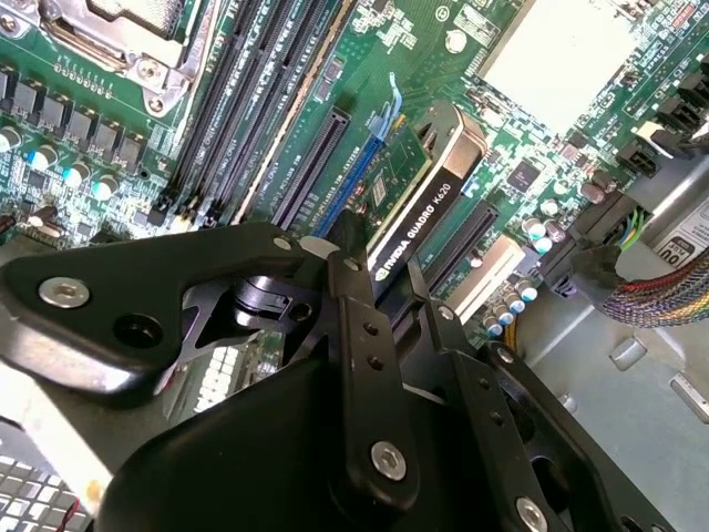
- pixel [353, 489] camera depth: 0.058 metres.
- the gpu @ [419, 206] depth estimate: 0.131 metres.
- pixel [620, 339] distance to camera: 0.185 metres.
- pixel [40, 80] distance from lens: 0.173 metres.
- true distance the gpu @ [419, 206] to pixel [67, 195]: 0.165 metres.
